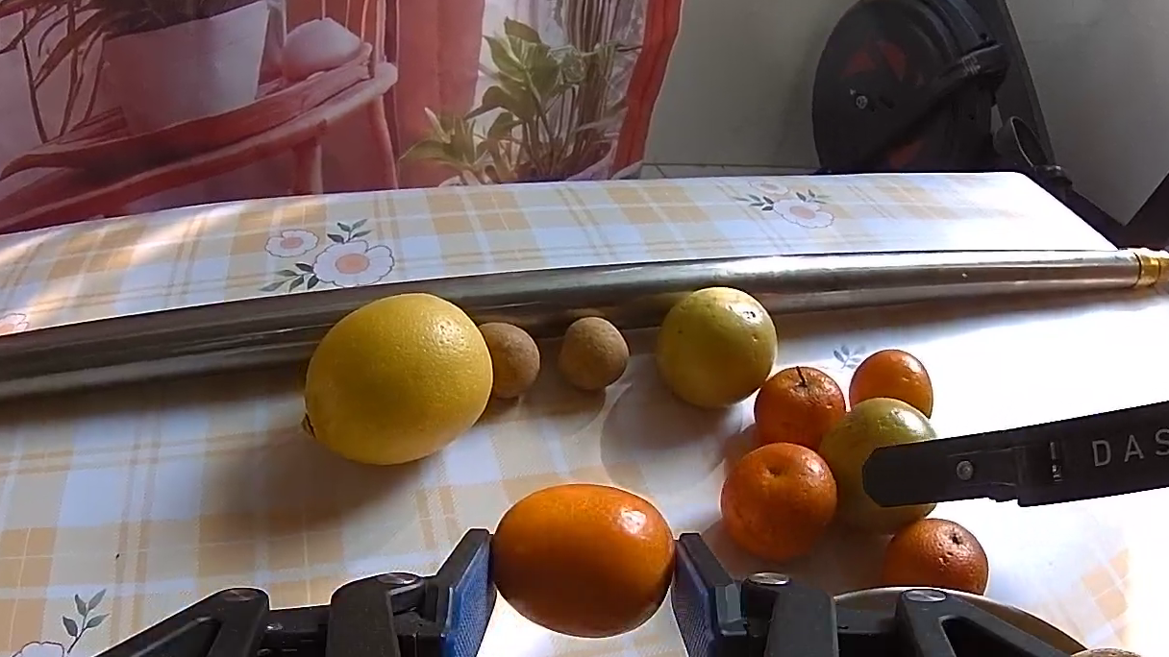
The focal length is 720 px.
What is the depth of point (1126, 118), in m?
0.929
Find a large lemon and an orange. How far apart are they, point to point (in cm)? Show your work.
Large lemon: at (398, 379), depth ≈ 21.4 cm
Orange: at (580, 557), depth ≈ 13.3 cm
Gap across the image ≈ 6.4 cm
Depth gap = 21.4 − 13.3 = 8.1 cm
Straight-line distance = √(gap across the image² + depth gap²) = √(6.4² + 8.1²) = 10.3 cm
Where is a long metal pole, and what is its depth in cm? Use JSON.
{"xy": [259, 331], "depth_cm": 25.0}
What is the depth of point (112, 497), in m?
0.210
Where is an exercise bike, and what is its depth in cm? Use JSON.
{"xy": [921, 80], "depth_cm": 106.7}
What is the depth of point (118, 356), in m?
0.234
